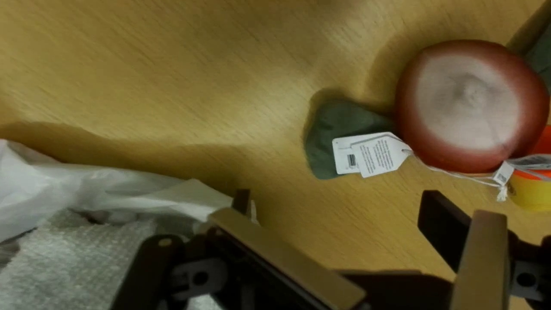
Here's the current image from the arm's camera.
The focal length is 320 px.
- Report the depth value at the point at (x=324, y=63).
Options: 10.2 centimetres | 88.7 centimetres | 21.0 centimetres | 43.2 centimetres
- 21.0 centimetres
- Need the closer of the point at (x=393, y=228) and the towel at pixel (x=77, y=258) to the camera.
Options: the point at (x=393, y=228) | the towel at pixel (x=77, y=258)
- the towel at pixel (x=77, y=258)
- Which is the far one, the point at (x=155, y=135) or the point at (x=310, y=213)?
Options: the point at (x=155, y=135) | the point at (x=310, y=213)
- the point at (x=310, y=213)
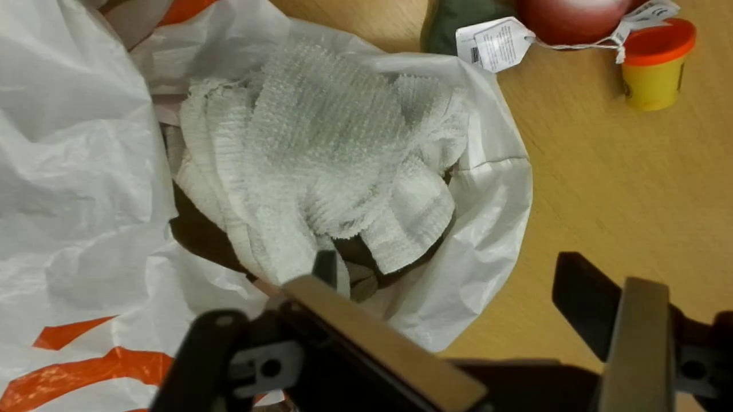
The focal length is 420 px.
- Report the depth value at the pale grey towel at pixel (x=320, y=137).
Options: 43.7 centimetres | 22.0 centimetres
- 22.0 centimetres
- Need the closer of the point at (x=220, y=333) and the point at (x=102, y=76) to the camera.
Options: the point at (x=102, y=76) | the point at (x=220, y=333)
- the point at (x=220, y=333)
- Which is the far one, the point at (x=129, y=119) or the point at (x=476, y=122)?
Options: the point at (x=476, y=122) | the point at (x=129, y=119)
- the point at (x=476, y=122)
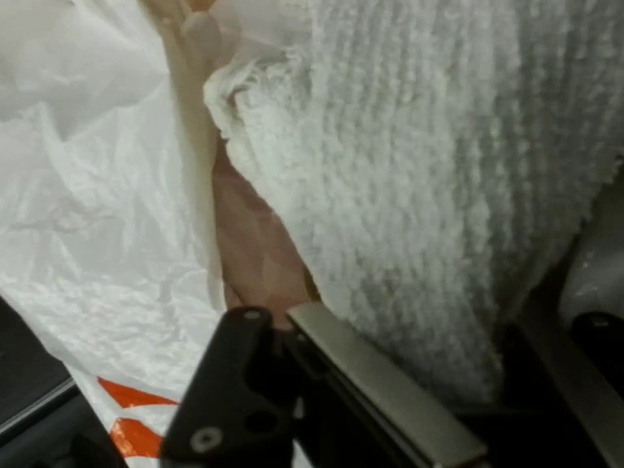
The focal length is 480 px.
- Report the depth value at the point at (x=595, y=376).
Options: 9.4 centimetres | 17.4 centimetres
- 9.4 centimetres
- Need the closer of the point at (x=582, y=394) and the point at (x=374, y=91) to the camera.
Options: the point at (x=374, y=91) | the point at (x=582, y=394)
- the point at (x=582, y=394)
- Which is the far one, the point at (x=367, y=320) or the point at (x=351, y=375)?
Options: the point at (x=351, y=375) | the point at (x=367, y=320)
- the point at (x=367, y=320)
